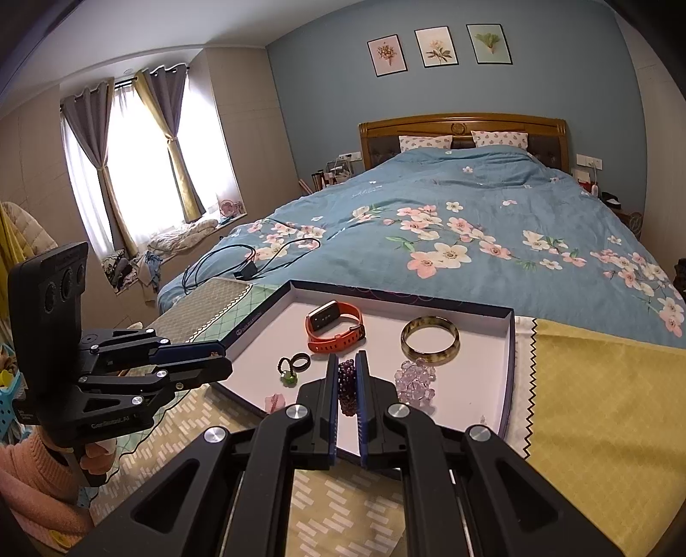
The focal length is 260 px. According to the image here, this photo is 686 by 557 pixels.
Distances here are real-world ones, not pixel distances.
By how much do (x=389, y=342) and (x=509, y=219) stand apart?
74.3cm

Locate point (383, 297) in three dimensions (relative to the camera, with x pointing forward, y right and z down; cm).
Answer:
(31.4, 4.7, 0.1)

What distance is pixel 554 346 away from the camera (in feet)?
0.676

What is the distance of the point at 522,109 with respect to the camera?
1290mm

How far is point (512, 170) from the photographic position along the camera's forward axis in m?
1.220

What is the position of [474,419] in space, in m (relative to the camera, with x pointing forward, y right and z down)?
(0.181, 0.107, 0.101)

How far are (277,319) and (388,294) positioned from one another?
0.158 metres

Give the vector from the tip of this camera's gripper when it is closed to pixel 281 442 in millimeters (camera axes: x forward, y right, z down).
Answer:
(-64, -19, 5)

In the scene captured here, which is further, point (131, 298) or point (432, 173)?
point (131, 298)

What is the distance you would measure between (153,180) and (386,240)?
2.436 m

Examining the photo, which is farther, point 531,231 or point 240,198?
point 240,198

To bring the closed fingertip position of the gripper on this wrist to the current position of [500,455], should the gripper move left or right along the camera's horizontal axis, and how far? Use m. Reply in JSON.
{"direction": "right", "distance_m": 0.043}

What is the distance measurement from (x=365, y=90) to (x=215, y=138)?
1496mm

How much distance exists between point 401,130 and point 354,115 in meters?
0.530

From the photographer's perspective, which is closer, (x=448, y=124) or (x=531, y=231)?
(x=531, y=231)

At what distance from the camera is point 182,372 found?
146 millimetres

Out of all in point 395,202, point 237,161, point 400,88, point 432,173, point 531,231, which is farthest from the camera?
point 237,161

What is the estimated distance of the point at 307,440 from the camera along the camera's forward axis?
7.1 centimetres

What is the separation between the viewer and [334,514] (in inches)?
5.59

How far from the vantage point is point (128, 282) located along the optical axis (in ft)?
5.053

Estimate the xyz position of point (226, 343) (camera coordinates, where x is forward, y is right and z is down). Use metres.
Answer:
(0.294, -0.143, 0.057)

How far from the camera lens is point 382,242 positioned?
601 millimetres

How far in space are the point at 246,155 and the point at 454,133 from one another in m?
1.933

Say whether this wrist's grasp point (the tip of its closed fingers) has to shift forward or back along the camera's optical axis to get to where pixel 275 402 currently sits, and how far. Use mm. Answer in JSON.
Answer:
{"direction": "forward", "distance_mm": 96}

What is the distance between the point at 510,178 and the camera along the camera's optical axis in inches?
46.22

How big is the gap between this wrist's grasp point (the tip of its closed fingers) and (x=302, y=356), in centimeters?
16.7

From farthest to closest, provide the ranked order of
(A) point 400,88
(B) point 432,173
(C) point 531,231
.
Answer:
(A) point 400,88 > (B) point 432,173 > (C) point 531,231
